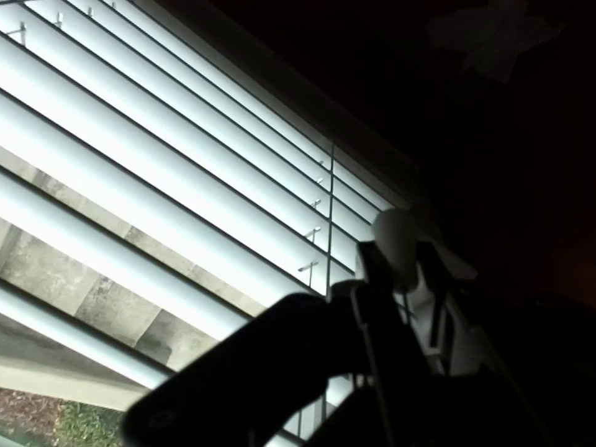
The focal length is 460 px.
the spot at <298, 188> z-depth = 33.8 centimetres
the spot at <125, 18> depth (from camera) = 34.3 centimetres
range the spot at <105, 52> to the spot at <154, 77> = 3.3 centimetres
